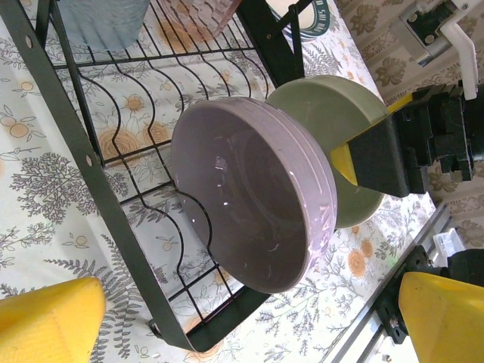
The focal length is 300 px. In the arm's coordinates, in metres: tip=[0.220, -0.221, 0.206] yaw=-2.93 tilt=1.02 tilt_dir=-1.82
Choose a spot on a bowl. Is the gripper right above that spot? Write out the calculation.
Bowl: at (255, 170)
Going straight down, the gripper lands at: (112, 304)
Gap right in the image ≈ 0.084 m
Gap up in the image ≈ 0.108 m
Image right, in the arm's axes = (cos(yaw), sin(yaw)) = (cos(-2.93), sin(-2.93)) = (-0.978, -0.210)
Image up, in the arm's axes = (-sin(yaw), cos(yaw)) = (0.210, -0.978)
Move = gap right × image right + gap up × image up = 0.084 × (-0.978, -0.210) + 0.108 × (0.210, -0.978) = (-0.059, -0.123) m
New position = tip + move = (0.220, -0.221) + (-0.059, -0.123) = (0.161, -0.344) m
Distance to move = √((-0.059)² + (-0.123)²) = 0.136 m
Lined up (within 0.02 m)? 0.136 ≥ 0.02, so no
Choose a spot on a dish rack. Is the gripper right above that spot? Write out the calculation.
Dish rack: at (252, 30)
Going straight down, the gripper lands at: (112, 304)
Gap right in the image ≈ 0.118 m
Gap up in the image ≈ 0.347 m
Image right, in the arm's axes = (cos(yaw), sin(yaw)) = (cos(-2.93), sin(-2.93)) = (-0.978, -0.210)
Image up, in the arm's axes = (-sin(yaw), cos(yaw)) = (0.210, -0.978)
Move = gap right × image right + gap up × image up = 0.118 × (-0.978, -0.210) + 0.347 × (0.210, -0.978) = (-0.043, -0.364) m
New position = tip + move = (0.220, -0.221) + (-0.043, -0.364) = (0.177, -0.585) m
Distance to move = √((-0.043)² + (-0.364)²) = 0.367 m
Lined up (within 0.02 m)? 0.367 ≥ 0.02, so no
